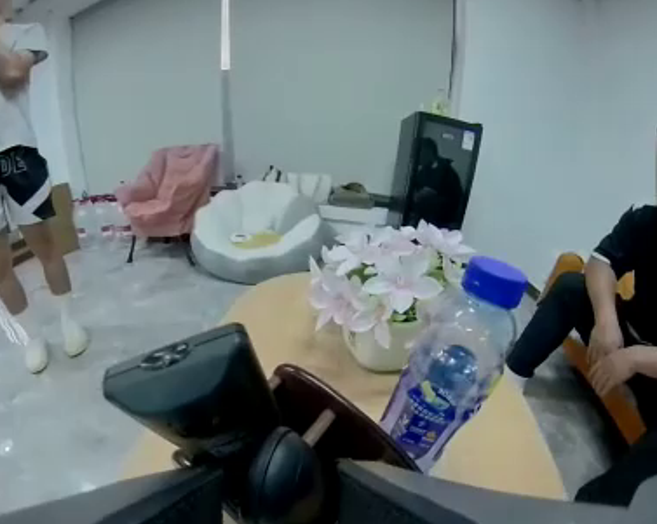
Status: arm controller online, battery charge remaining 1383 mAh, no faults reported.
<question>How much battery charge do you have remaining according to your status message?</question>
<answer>My status message reports 1383 mAh of battery charge remaining.</answer>
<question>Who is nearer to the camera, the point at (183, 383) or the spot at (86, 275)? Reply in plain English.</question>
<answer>The point at (183, 383) is in front.</answer>
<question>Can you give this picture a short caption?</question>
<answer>Flowers and bottle on a lounge table</answer>
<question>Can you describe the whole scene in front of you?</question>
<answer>A light wooden table holds a pot of pale pink flowers and a clear plastic bottle, with dark gripper parts in the foreground. Behind it are a pink chair, a white cushioned seat and a black glass-fronted cabinet against pale walls and blinds. One person stands on the left and another sits on the right, both only partly in view.</answer>
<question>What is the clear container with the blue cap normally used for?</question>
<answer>It is a bottle, normally used for holding a drink.</answer>
